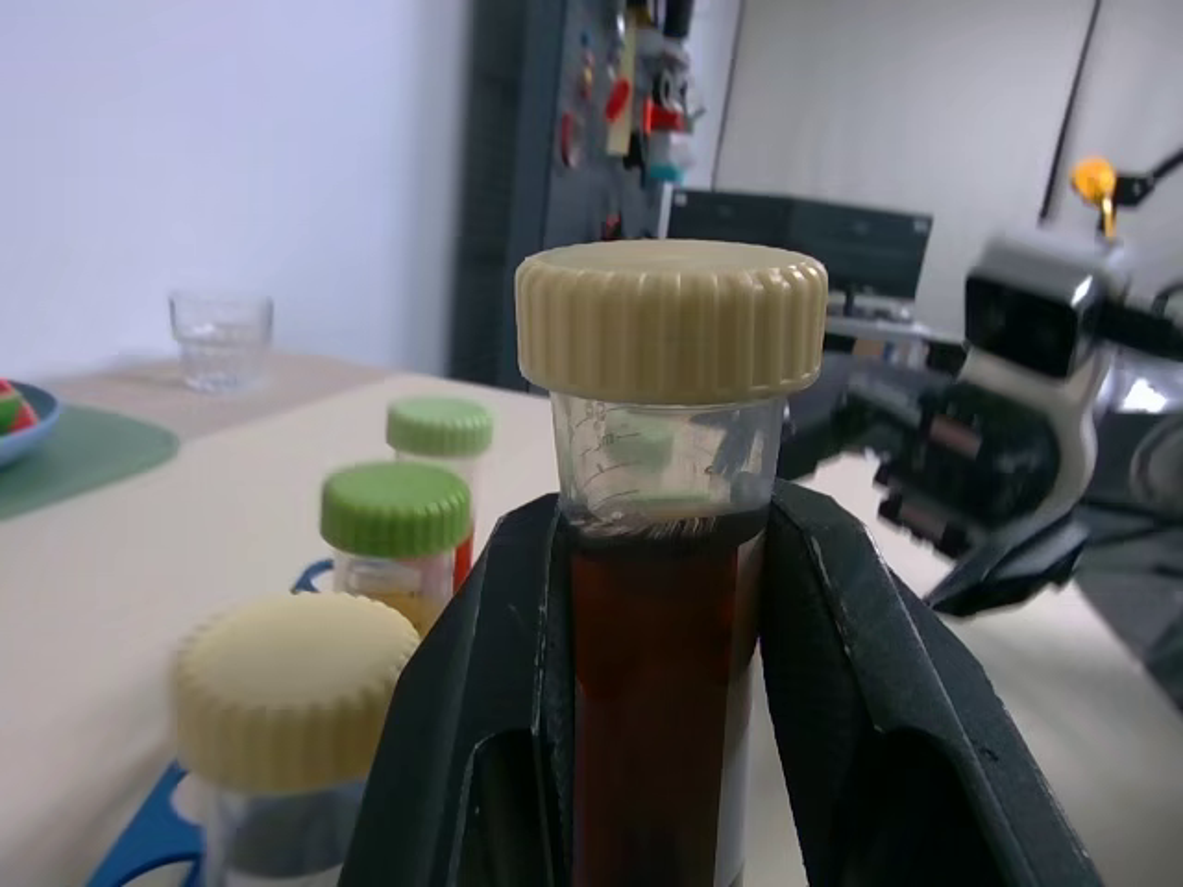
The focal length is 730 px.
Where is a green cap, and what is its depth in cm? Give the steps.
Pixel: (383, 509)
Edges: (322, 510), (468, 510)
Size in pixels = 468 - 322 = 146 px
Real size: about 3.5 cm
Distance from the camera = focal length * real size / size in pixels = 730 * 3.5 / 146 = 17.5 cm
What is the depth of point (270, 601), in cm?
12.3
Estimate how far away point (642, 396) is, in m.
0.07
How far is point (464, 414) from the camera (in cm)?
25.2
